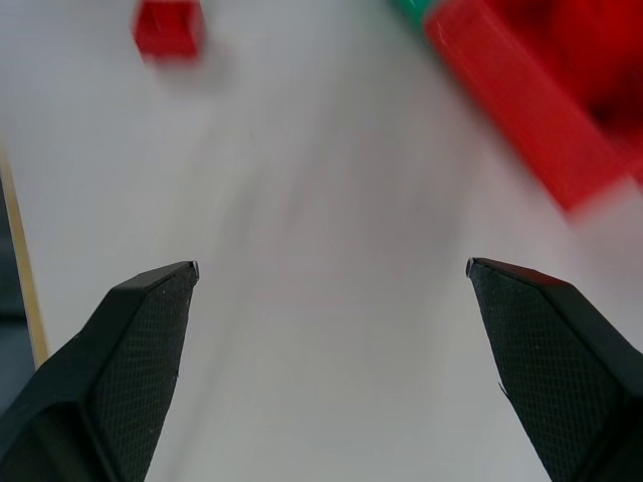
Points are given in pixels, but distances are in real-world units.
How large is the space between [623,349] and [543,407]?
0.018 meters

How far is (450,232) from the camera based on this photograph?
187mm

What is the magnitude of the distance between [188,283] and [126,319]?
0.103 ft

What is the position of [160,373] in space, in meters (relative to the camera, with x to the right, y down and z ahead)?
(-0.030, 0.026, 0.077)

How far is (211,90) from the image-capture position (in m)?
0.222

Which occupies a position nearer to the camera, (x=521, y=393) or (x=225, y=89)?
(x=521, y=393)

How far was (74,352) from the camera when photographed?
0.061 meters

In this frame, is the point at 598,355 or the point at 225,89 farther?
the point at 225,89

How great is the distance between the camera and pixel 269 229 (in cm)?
19.2

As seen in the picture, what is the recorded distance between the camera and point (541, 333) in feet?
0.236

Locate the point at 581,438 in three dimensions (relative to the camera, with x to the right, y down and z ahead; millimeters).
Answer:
(42, 32, 62)

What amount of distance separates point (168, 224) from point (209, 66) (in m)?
0.098

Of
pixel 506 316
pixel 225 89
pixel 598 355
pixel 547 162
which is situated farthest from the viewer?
pixel 225 89

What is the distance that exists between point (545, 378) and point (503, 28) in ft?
0.503

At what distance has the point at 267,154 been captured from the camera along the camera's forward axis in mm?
210

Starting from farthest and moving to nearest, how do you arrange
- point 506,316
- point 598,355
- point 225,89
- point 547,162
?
point 225,89 > point 547,162 > point 506,316 > point 598,355

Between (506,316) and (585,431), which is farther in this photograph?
(506,316)

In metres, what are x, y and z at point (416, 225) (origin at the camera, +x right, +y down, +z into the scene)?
(0.048, -0.007, 0.190)

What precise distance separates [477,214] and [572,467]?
5.55 inches

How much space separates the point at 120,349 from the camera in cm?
6.2

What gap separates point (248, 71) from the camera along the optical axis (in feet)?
0.743

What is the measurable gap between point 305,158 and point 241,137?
37 mm

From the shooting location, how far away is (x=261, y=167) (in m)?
0.207
